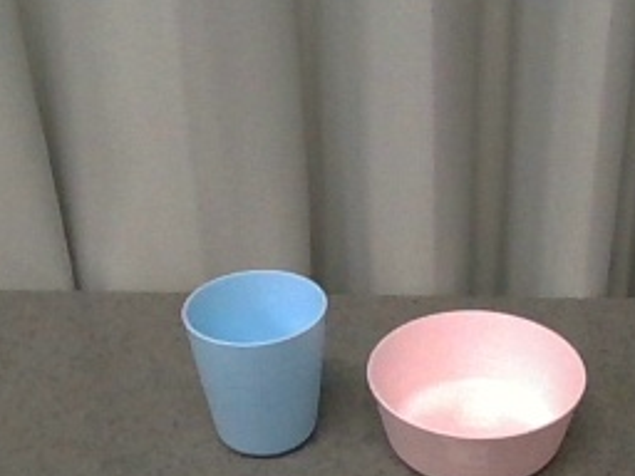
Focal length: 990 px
- the point at (259,107) camera distance: 64.7 cm
- est. distance the point at (45,457) to the point at (80,182): 21.7 cm
- camera-to-point at (28,271) distance: 72.0 cm
- the point at (437,440) depth value: 48.8 cm
